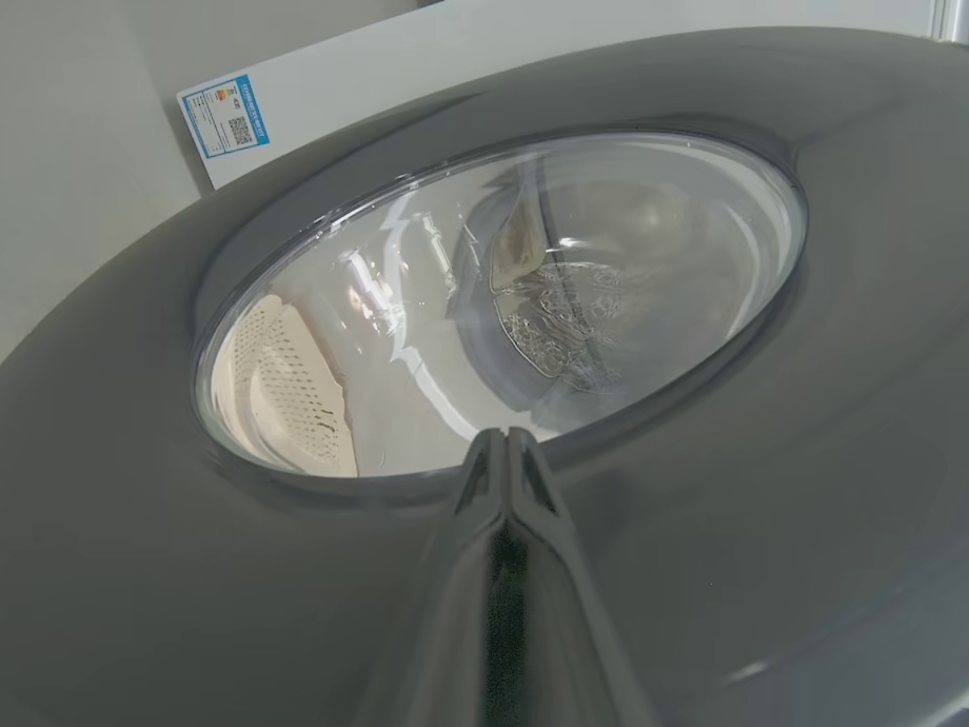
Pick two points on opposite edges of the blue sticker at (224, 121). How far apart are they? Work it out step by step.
Actual size ≈ 7.3 cm
Opposite edges: (212, 85), (234, 152)
Size in the image = √((234 − 212)² + (152 − 85)²) = 71 px
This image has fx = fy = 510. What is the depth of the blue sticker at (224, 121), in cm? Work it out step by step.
Distance from the camera = focal length × actual size ÷ size in the image = 510 × 7.3 ÷ 71 = 52.4 cm
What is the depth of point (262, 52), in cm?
60.6
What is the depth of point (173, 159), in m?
0.521
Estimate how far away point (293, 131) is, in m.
0.527
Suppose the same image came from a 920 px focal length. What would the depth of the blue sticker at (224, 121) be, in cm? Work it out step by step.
Distance from the camera = focal length × actual size ÷ size in the image = 920 × 7.3 ÷ 71 = 94.6 cm
